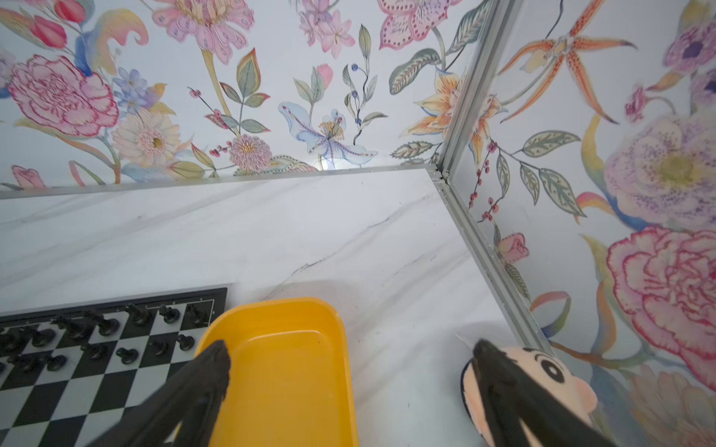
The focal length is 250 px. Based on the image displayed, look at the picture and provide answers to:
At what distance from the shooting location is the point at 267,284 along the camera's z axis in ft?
1.28

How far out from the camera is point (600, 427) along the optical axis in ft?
1.06

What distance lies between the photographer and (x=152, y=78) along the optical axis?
1.453 ft

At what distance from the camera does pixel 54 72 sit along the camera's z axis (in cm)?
41.5

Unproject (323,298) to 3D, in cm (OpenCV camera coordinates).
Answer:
(-3.8, 12.3, 37.8)

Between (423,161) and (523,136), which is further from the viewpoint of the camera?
(423,161)

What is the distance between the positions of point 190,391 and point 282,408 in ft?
0.89

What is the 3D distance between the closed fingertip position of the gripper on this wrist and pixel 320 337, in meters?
0.27

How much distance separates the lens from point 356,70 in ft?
1.57

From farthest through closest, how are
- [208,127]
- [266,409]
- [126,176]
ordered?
[126,176] → [208,127] → [266,409]

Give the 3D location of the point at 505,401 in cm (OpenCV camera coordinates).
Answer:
(4.9, 5.6, 7.8)

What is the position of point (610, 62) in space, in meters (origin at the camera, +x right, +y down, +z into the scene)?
(0.303, -0.161, 0.288)

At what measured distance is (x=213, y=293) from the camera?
35.6cm

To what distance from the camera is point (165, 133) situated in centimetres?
50.9

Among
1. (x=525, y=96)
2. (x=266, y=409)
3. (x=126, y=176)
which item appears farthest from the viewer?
(x=126, y=176)

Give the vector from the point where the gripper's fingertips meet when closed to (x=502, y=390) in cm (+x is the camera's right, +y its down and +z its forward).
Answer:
(4.9, 0.2, -1.7)

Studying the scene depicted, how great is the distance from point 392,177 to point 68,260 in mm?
599

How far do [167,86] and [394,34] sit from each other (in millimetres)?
419

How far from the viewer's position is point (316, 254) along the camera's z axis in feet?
1.41

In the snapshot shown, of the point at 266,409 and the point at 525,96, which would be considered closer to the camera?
the point at 266,409

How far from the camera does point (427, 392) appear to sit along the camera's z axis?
0.997 ft

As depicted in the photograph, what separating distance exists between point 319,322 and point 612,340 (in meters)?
0.36

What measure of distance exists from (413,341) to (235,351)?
23.5cm

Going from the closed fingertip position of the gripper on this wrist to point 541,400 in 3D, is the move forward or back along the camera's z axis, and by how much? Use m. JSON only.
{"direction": "back", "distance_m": 0.030}

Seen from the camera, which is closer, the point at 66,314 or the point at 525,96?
the point at 66,314

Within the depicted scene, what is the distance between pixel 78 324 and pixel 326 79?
50.7cm

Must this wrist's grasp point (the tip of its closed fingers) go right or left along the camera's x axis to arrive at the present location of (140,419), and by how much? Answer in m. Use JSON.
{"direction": "left", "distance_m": 0.049}
